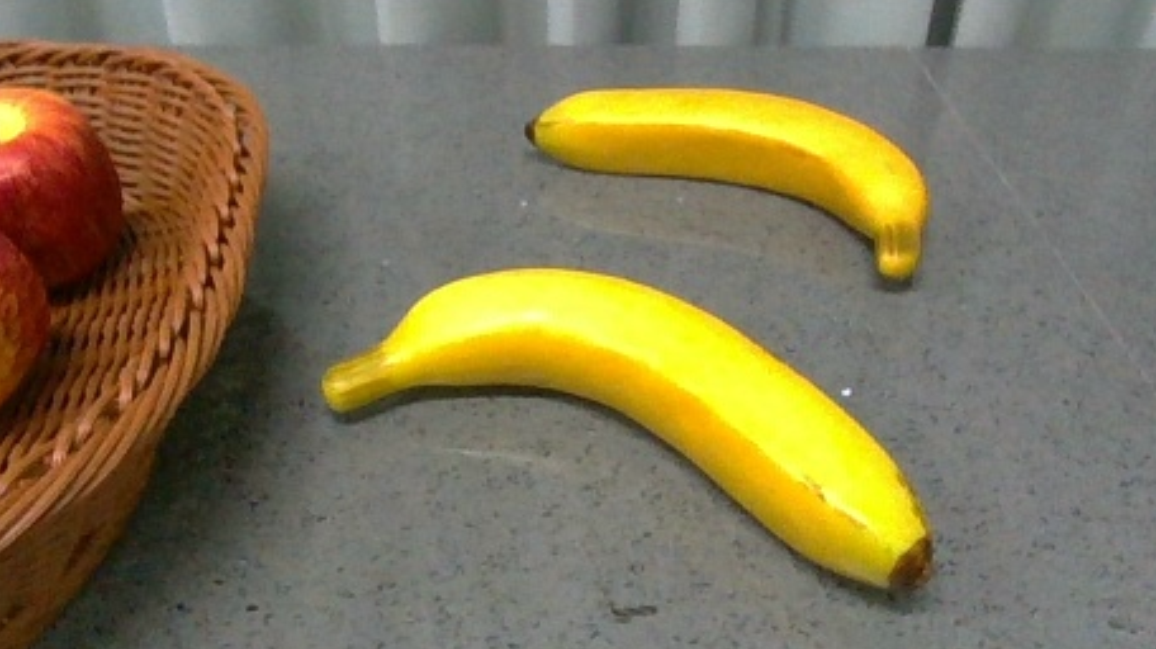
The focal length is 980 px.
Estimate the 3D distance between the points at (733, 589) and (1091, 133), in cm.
38.7
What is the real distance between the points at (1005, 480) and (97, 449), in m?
0.27
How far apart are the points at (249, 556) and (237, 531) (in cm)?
1.3
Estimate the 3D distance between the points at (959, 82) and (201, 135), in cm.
43.8
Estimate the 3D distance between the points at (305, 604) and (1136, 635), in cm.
22.7
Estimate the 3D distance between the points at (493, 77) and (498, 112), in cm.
5.0
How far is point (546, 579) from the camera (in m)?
0.28
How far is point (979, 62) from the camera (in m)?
0.61
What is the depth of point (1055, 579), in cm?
28.2
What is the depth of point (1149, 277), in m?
0.41
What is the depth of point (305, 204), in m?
0.46
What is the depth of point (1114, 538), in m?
0.29
